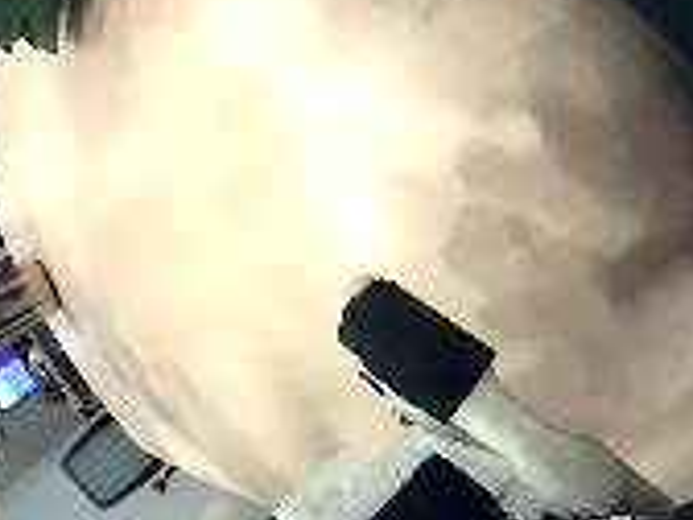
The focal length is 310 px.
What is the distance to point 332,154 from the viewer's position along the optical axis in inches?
4.47

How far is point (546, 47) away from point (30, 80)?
39.9cm

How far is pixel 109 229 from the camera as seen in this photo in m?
0.207

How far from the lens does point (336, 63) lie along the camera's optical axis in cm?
9.7

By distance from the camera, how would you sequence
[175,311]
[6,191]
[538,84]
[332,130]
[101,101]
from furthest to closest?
[6,191] > [175,311] > [101,101] > [332,130] > [538,84]

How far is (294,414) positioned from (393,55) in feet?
0.696

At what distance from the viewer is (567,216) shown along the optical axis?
9.3 cm

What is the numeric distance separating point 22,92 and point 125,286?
0.258 m

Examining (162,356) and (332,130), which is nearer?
(332,130)

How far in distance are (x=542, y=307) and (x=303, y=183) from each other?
0.104 meters

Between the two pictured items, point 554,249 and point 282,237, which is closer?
point 554,249

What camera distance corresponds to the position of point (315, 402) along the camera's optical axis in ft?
0.616

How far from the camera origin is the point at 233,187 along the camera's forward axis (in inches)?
5.44

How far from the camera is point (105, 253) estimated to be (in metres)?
0.227

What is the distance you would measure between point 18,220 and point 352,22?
1.993 ft

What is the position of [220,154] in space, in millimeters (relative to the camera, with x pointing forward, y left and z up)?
(133, 57, 48)

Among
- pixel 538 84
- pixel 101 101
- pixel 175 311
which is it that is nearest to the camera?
pixel 538 84

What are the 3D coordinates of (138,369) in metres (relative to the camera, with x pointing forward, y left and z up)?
(0.312, 0.236, -0.135)

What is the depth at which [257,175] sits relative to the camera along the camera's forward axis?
0.427 feet

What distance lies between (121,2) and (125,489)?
2.233 meters

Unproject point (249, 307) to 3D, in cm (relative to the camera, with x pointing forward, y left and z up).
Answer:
(17.2, 5.4, -2.7)

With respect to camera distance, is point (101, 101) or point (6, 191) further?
point (6, 191)

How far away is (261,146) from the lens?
0.123 metres
